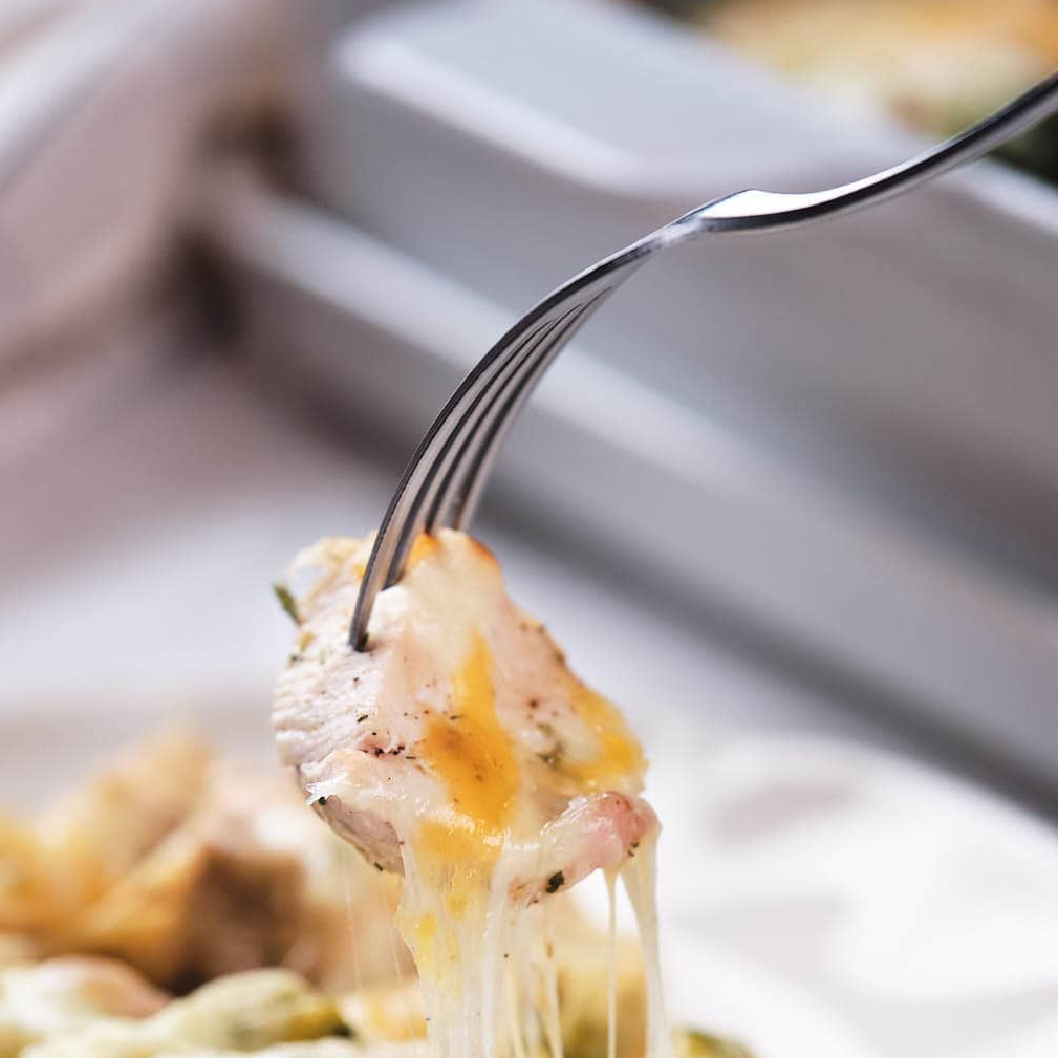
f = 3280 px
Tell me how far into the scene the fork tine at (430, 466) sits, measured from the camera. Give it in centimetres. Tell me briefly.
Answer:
The camera is 41 centimetres from the fork tine at (430, 466).
